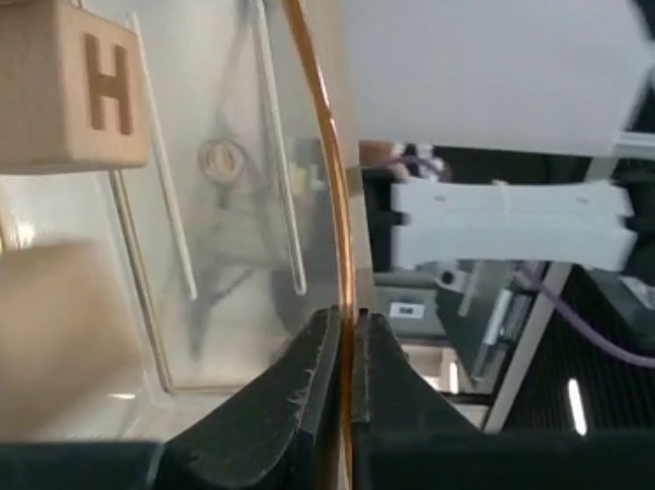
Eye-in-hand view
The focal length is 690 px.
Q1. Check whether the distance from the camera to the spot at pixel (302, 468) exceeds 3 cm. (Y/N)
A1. Y

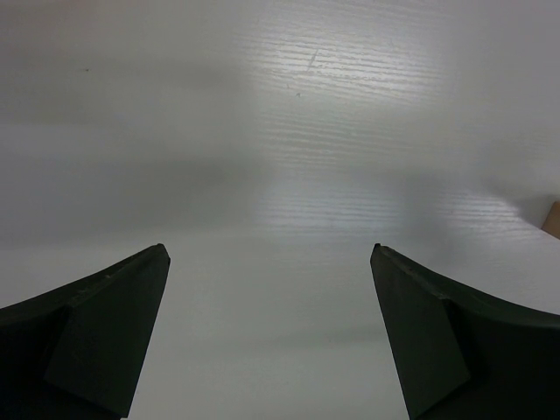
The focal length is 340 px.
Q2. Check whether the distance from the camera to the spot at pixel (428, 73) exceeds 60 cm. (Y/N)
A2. N

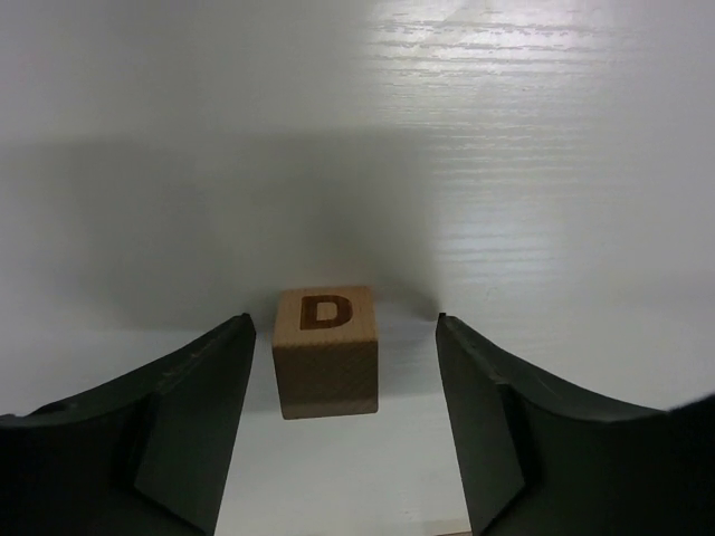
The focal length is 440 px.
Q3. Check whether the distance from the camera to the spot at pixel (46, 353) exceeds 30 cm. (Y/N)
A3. N

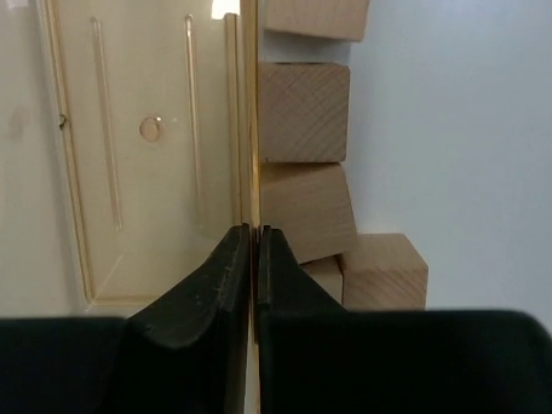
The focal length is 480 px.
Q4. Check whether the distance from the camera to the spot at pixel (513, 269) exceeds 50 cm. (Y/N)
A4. N

